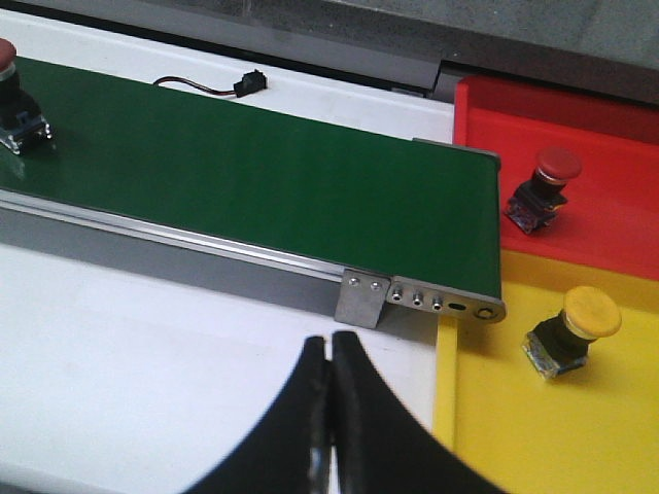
- how far away is the spot at (357, 188) from the camera in this shot
Give it in millimetres. Answer in a sentence.
- It's 397 mm away.
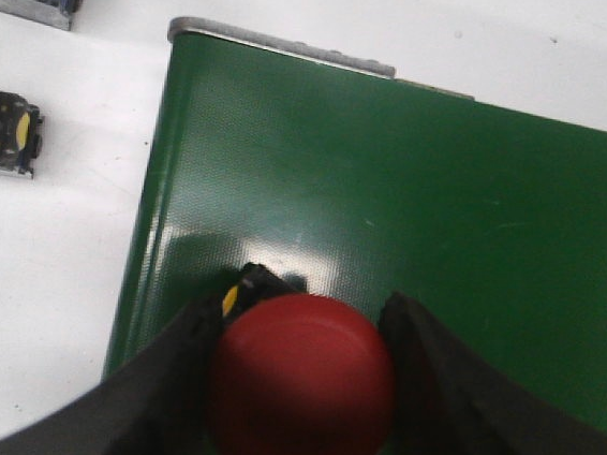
- how far away is the spot at (149, 224) from the camera in this shot
Give it in millimetres. Answer in a sentence.
- It's 176 mm away.
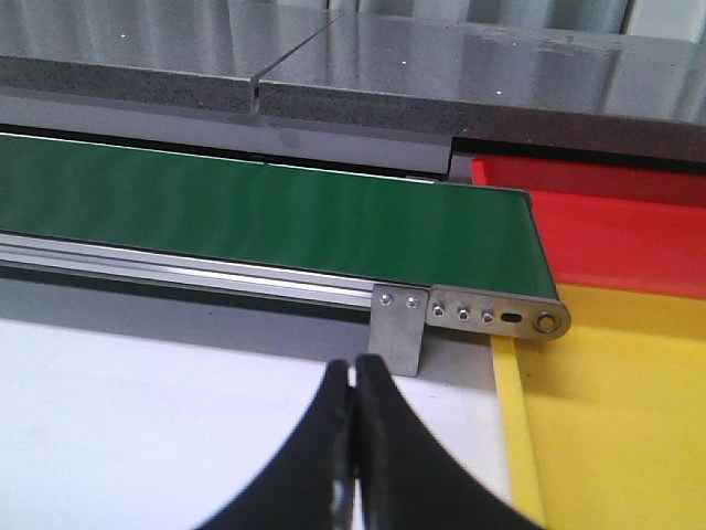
- how far away is the spot at (645, 24) from the camera in this shot
Give it in millimetres. Answer in a sentence.
- It's 1062 mm away.
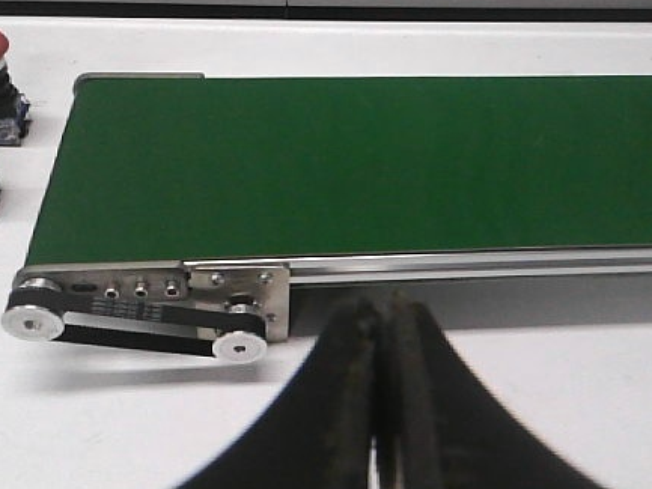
- how far away is the spot at (493, 435) from the camera in this shot
Give it in millimetres. Answer in a sentence.
- It's 75 mm away.
